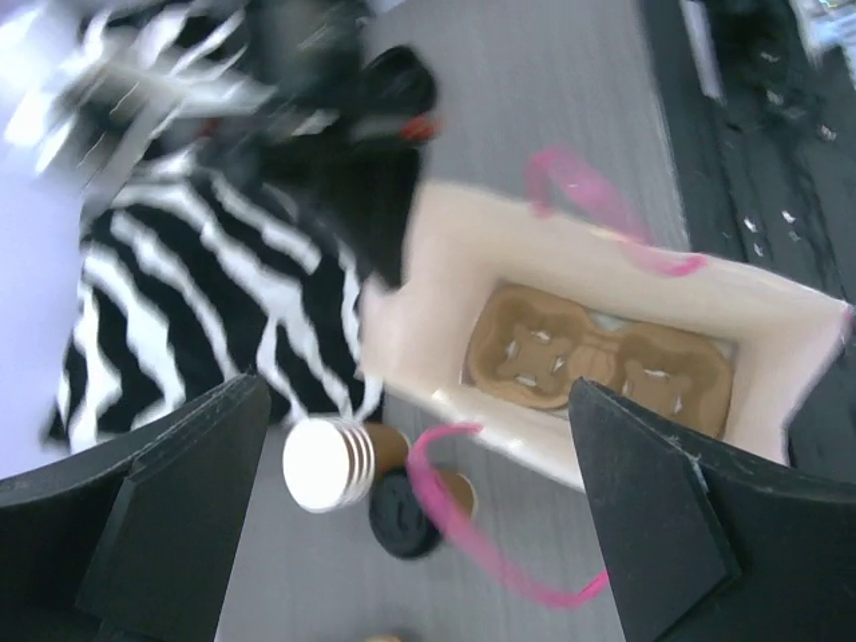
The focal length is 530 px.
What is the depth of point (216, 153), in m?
0.196
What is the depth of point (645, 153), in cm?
51.9
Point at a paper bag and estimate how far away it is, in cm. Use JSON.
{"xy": [435, 314], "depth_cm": 34.2}
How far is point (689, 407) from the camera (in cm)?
41.9
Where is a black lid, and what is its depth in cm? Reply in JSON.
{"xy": [403, 528], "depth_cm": 48.9}
